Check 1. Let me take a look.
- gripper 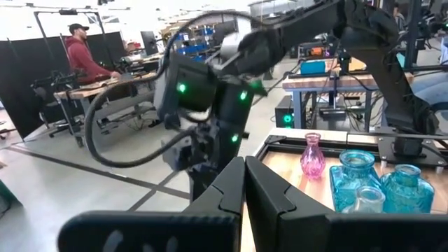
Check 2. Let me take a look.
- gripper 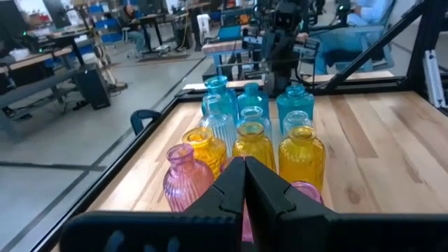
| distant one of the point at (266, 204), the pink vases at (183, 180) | The pink vases at (183, 180). |
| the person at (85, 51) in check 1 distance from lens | 3.19 meters. |
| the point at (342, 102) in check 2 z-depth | 0.64 meters. |
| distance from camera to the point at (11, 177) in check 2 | 2.10 meters. |
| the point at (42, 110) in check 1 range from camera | 3.56 meters. |
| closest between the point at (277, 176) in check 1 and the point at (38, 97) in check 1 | The point at (277, 176) in check 1. |
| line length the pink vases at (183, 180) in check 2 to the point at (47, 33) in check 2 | 4.37 meters. |
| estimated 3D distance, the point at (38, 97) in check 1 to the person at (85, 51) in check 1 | 1.20 meters. |
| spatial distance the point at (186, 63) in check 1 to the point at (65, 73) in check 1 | 3.92 meters. |
